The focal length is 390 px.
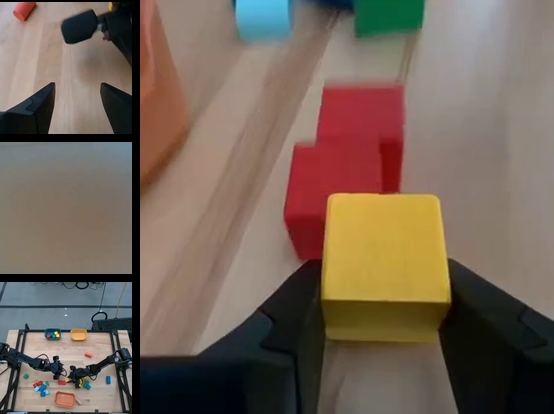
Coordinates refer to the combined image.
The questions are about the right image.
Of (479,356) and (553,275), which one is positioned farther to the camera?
(553,275)

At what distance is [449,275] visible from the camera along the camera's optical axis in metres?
0.096

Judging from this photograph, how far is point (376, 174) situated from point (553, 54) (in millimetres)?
139

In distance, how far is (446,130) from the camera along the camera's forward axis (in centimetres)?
16.9

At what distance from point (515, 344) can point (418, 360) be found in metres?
0.056

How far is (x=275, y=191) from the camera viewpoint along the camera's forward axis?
155mm

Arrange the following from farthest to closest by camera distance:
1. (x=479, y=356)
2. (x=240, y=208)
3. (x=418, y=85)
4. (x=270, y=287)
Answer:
1. (x=418, y=85)
2. (x=240, y=208)
3. (x=270, y=287)
4. (x=479, y=356)

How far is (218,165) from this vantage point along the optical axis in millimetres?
165

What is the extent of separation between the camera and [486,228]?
0.139 meters

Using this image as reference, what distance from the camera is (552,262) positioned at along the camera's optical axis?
0.130 m

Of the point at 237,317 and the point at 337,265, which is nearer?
the point at 337,265

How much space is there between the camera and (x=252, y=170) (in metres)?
0.163

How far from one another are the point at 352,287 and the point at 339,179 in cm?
4.2

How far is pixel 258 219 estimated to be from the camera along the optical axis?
148 mm

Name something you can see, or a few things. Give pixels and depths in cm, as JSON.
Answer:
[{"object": "yellow block", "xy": [383, 265], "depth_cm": 9.0}]

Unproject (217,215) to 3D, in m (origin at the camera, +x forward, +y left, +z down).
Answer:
(0.150, 0.050, 0.003)

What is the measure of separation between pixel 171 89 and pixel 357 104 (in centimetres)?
7.7

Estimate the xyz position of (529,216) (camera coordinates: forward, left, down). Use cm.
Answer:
(14.1, -6.6, 0.3)
